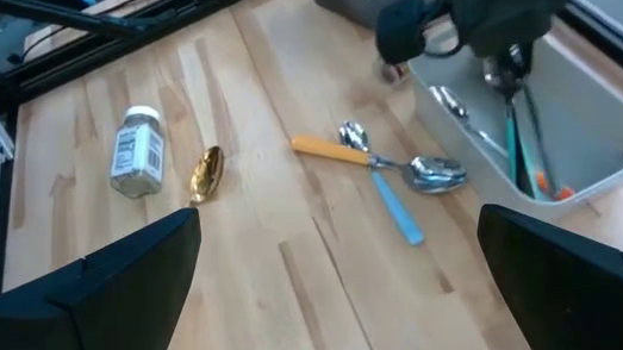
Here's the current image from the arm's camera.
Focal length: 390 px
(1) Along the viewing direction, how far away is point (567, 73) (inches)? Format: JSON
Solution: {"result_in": 14.1}
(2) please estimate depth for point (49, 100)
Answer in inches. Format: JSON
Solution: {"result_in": 23.9}
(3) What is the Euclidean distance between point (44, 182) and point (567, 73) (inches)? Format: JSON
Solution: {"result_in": 24.8}
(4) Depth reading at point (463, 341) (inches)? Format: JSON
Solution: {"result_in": 12.5}
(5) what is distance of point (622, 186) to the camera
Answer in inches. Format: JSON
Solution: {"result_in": 13.4}
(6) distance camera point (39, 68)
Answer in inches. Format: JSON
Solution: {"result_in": 24.9}
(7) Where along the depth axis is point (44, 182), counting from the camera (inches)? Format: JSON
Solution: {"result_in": 20.4}
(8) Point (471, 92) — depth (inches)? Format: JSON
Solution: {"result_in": 16.3}
